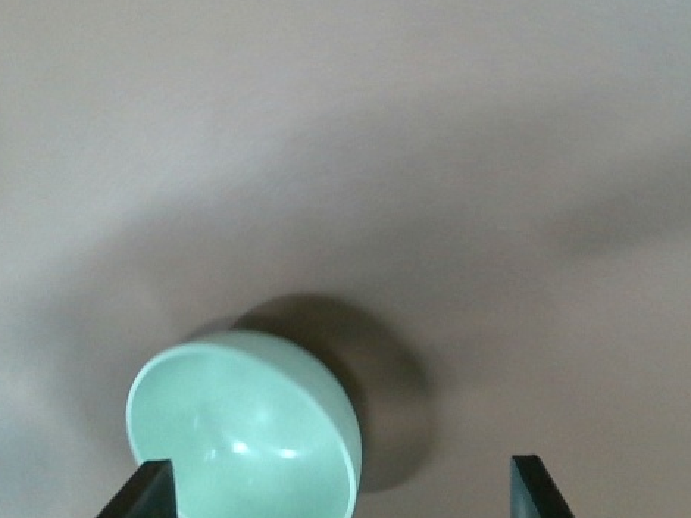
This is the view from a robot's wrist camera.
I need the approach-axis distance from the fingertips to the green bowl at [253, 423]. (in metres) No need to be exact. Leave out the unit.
0.16
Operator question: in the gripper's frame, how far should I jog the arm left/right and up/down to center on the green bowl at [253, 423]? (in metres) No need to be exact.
left: 0.06, down: 0.06
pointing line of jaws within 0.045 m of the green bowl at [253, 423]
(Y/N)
N.
